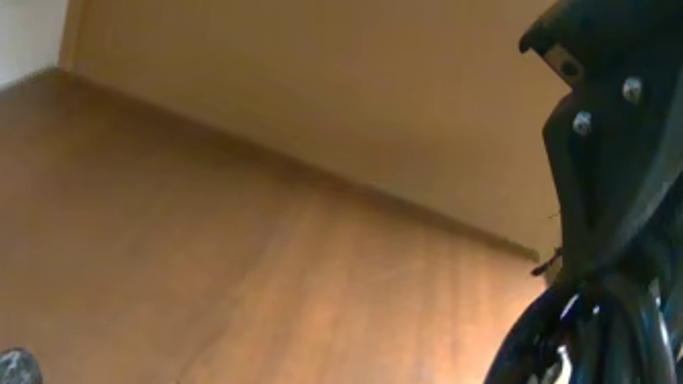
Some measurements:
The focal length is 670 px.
closer: pixel <448, 164> or pixel <121, 274>:
pixel <121, 274>
more distant: pixel <401, 199> or pixel <146, 276>:
pixel <401, 199>
direct distance pixel <121, 274>–pixel <301, 131> (centimetres):
42.4
pixel <301, 131> depth (from camera) (centimetres):
103.0
